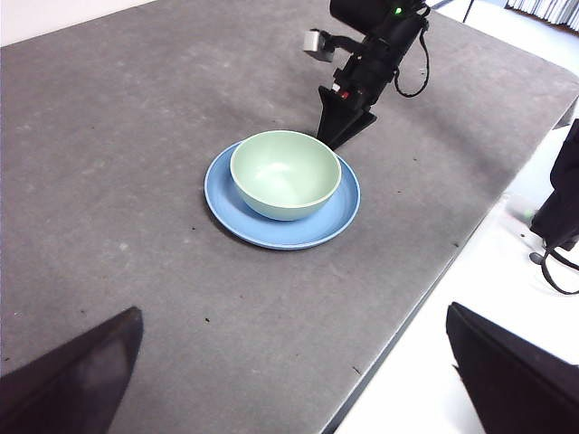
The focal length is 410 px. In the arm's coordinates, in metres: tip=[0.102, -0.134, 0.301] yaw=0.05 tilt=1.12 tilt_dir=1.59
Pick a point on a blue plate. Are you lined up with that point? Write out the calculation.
Blue plate: pixel (215, 192)
Spot straight below the gripper: below the picture
Error right in the picture ≈ -0.086 m
Error up in the picture ≈ 0.319 m
Picture right, in the arm's axes = (cos(yaw), sin(yaw)) = (cos(0.05), sin(0.05)) = (0.999, 0.050)
Picture up, in the arm's axes = (-sin(yaw), cos(yaw)) = (-0.050, 0.999)
Move = error right * picture right + error up * picture up = -0.086 * (0.999, 0.050) + 0.319 * (-0.050, 0.999) = (-0.102, 0.314) m
New position = tip + move = (0.102, -0.134) + (-0.102, 0.314) = (0.000, 0.180) m
Length of the move = sqrt((-0.102)^2 + 0.314^2) = 0.330 m
Lined up (within 0.02 m)? 0.330 >= 0.02, so no
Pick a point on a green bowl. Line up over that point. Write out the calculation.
Green bowl: pixel (285, 174)
Spot straight below the gripper: below the picture
Error right in the picture ≈ 0.001 m
Error up in the picture ≈ 0.363 m
Picture right, in the arm's axes = (cos(yaw), sin(yaw)) = (cos(0.05), sin(0.05)) = (0.999, 0.050)
Picture up, in the arm's axes = (-sin(yaw), cos(yaw)) = (-0.050, 0.999)
Move = error right * picture right + error up * picture up = 0.001 * (0.999, 0.050) + 0.363 * (-0.050, 0.999) = (-0.017, 0.363) m
New position = tip + move = (0.102, -0.134) + (-0.017, 0.363) = (0.085, 0.229) m
Length of the move = sqrt((-0.017)^2 + 0.363^2) = 0.363 m
Lined up already (within 0.02 m)? 0.363 >= 0.02, so no
